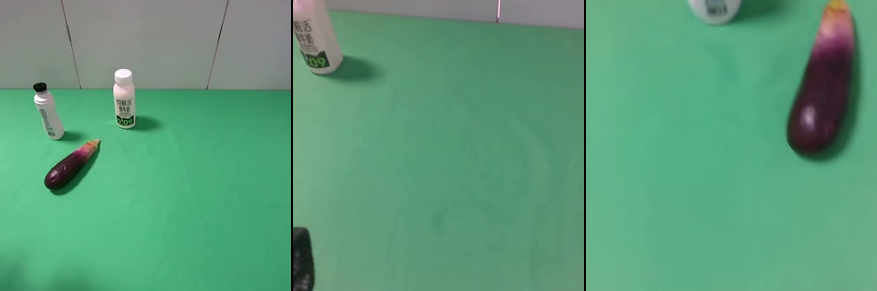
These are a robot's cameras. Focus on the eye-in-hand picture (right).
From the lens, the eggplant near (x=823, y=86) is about 0.340 metres away.
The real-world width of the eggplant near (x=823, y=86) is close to 0.036 metres.
